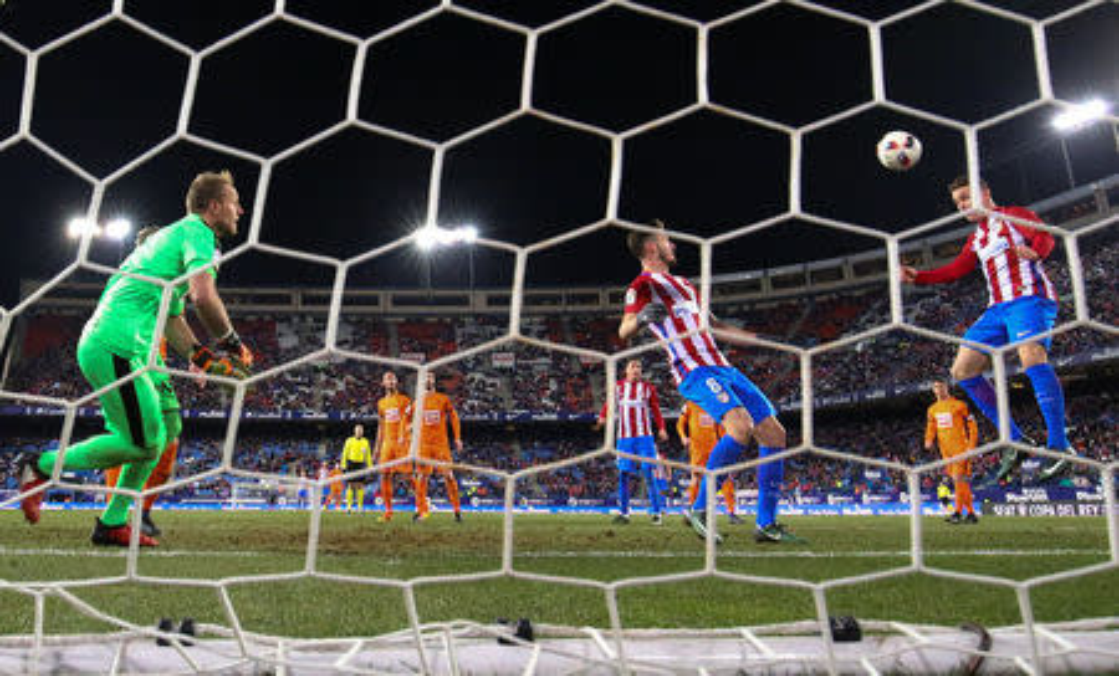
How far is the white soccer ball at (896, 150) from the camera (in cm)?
454.3
